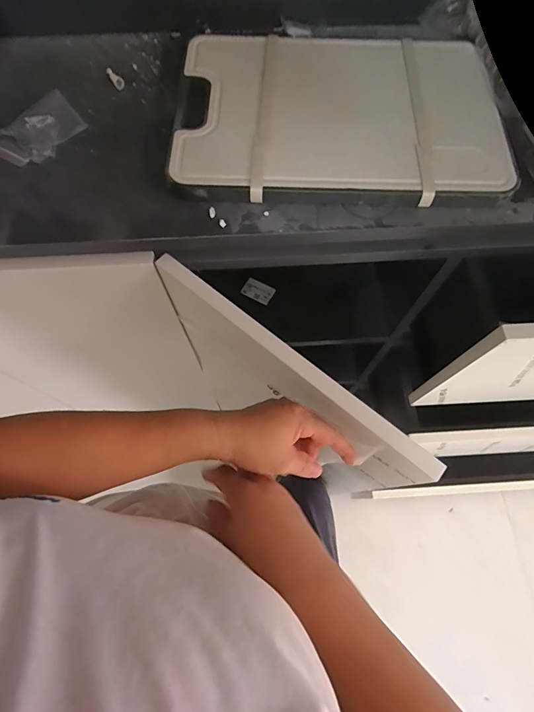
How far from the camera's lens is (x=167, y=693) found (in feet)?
0.475

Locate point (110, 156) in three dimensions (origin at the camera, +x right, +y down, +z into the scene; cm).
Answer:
(-18.0, -22.8, 43.7)

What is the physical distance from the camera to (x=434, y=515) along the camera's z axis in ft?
3.989

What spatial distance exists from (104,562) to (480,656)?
134.2cm

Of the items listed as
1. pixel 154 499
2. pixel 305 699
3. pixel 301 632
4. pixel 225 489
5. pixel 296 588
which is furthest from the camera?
pixel 154 499

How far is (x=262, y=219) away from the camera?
15.50 inches

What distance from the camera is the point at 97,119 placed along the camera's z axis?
1.492 feet

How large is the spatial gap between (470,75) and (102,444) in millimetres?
562

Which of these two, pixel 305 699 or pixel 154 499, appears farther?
pixel 154 499

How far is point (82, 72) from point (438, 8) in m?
0.458

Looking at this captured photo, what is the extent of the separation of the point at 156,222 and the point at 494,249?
0.400m

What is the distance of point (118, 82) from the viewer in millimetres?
458

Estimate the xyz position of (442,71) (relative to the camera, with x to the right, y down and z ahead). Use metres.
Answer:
(0.207, -0.337, 0.452)

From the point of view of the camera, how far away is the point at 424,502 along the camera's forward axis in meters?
1.232

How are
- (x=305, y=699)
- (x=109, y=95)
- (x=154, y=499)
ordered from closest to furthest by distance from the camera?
(x=305, y=699) < (x=154, y=499) < (x=109, y=95)

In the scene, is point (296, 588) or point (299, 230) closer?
point (296, 588)

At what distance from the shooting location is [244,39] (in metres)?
0.465

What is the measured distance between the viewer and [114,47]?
19.07 inches

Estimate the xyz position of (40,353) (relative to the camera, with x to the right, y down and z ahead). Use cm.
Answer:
(-38.2, -0.5, 64.5)

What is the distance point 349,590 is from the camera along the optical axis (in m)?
0.271

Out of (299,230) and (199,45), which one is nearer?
(299,230)

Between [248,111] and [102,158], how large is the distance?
173mm

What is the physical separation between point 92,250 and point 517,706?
4.838ft
